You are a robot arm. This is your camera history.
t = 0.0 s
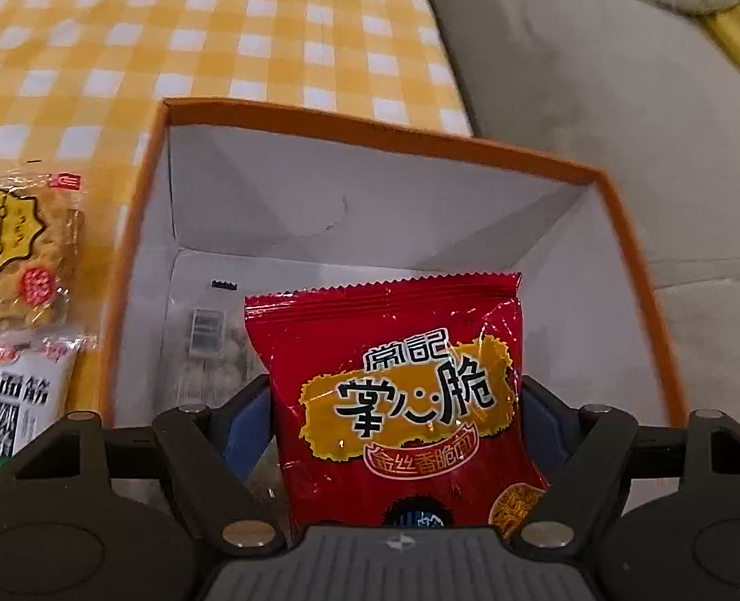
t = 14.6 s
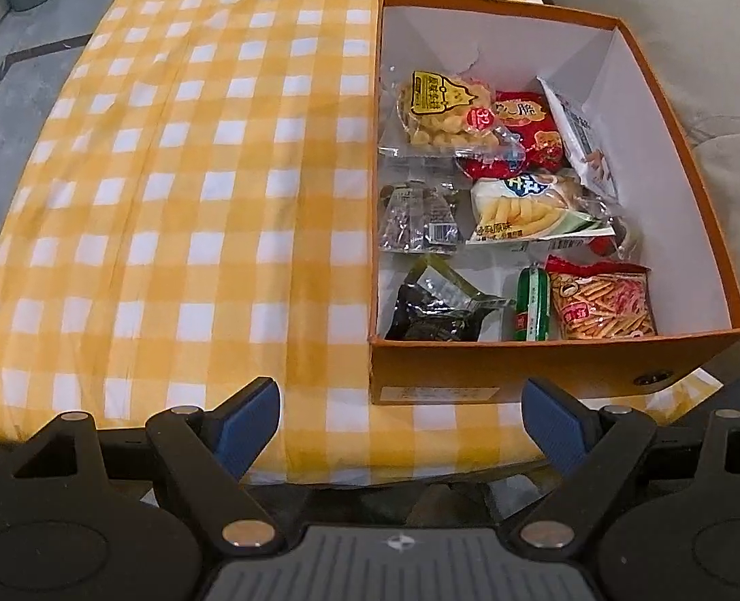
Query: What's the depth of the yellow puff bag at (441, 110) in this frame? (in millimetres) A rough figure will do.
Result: 355 millimetres
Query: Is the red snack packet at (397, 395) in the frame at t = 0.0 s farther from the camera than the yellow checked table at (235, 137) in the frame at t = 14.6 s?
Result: No
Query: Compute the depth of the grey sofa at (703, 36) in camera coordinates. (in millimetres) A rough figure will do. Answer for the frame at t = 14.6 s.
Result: 543 millimetres
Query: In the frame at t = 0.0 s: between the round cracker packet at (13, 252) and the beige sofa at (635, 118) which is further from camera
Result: The beige sofa
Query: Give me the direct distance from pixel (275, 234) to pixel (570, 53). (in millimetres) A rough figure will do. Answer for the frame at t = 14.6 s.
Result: 300 millimetres
